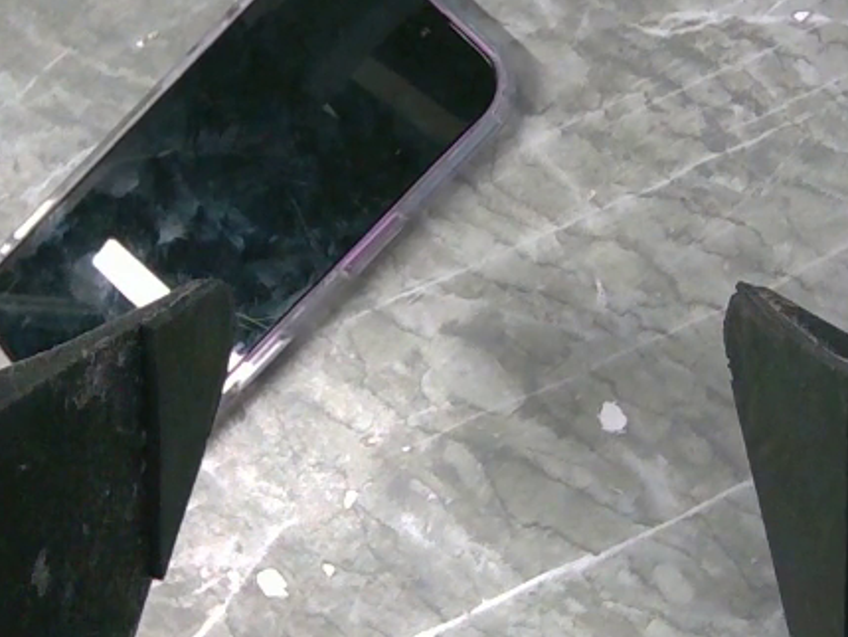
the phone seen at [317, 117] depth: 22.1 cm
jaw tips to the purple case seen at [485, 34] forward along the gripper's pointing direction: 9.8 cm
required lateral move for the phone: left
